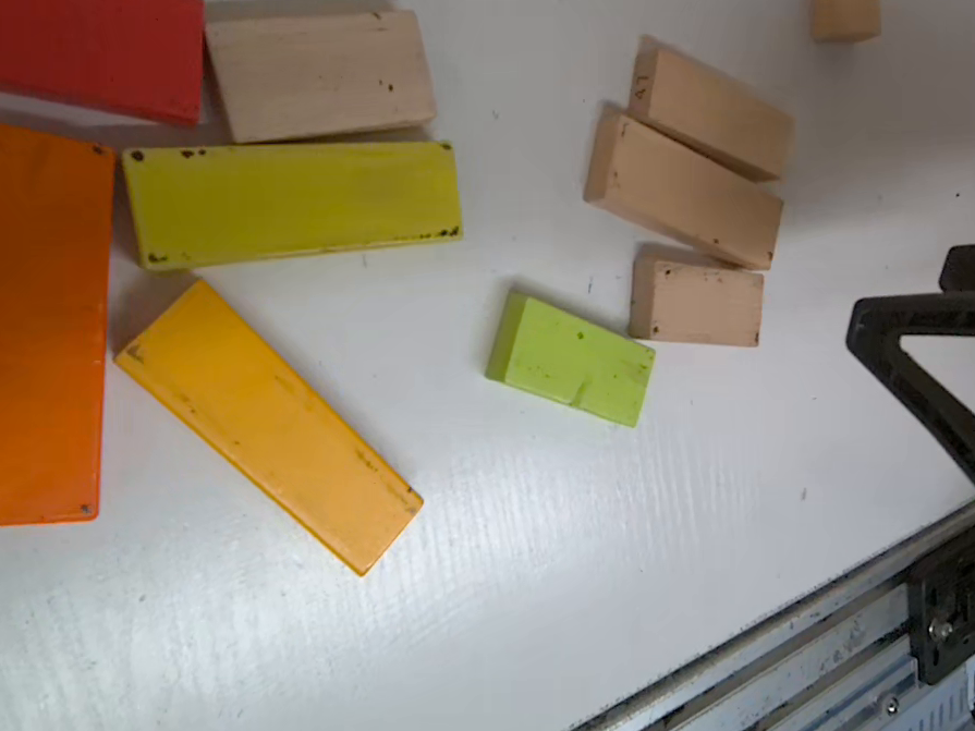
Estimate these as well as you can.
- Is the green block at (570,361)'s width bigger than 11 mm? Return a boolean.
- true
- What distance is the orange plank at (33,289) from the camera at? Reply in plain English.
- That's 173 mm.
- How far would I have to move to get from the orange plank at (33,289) to the yellow plank at (199,356) in a straight line? Reply in plain English.
- 38 mm
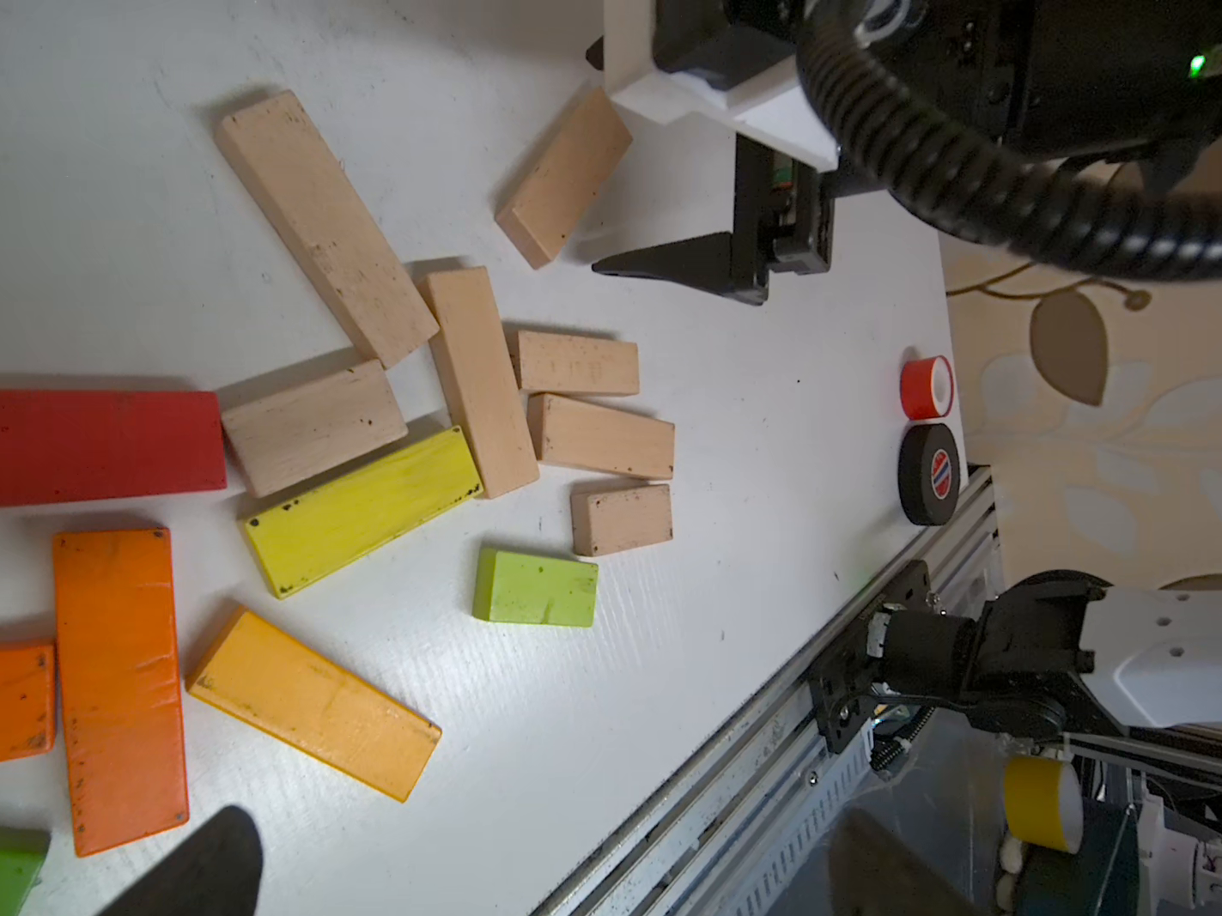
- What distance is the yellow plank at (276,684) from the camera at? Reply in plain English.
- That's 195 mm.
- How far would I have to move to get from the yellow plank at (276,684) to the red block at (58,445) in a straight line? Reply in plain English.
- 92 mm
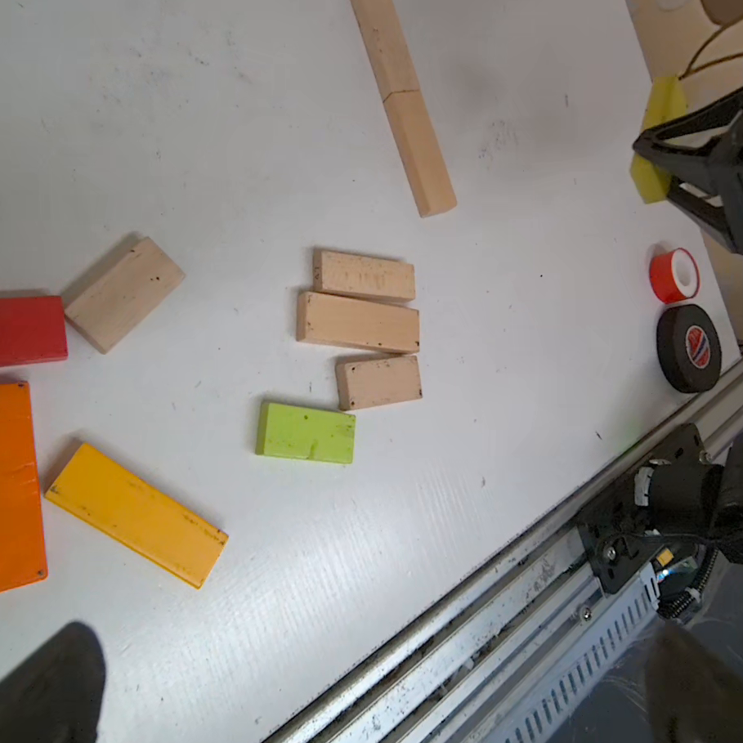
- What distance is the yellow plank at (96,490) from the camera at? Reply in plain English.
- That's 270 mm.
- How far would I have to move to get from the yellow plank at (96,490) to the orange block at (4,520) in a straight line? Reply in plain English.
- 39 mm
